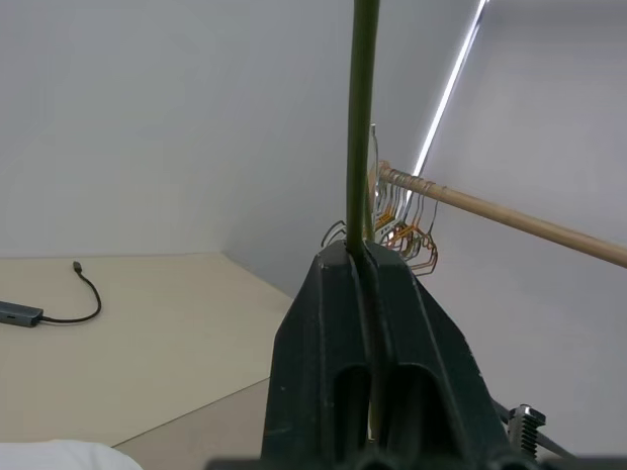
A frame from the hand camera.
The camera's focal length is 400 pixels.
* **point (x=218, y=214) range from camera:** 846 mm
* **point (x=558, y=238) → point (x=405, y=299) length:** 716 mm
* **excess range of point (x=219, y=213) relative to point (x=353, y=110):** 779 mm
* **distant one of point (x=405, y=299), point (x=414, y=241):** point (x=414, y=241)
* **point (x=379, y=445) depth estimate:** 68 mm
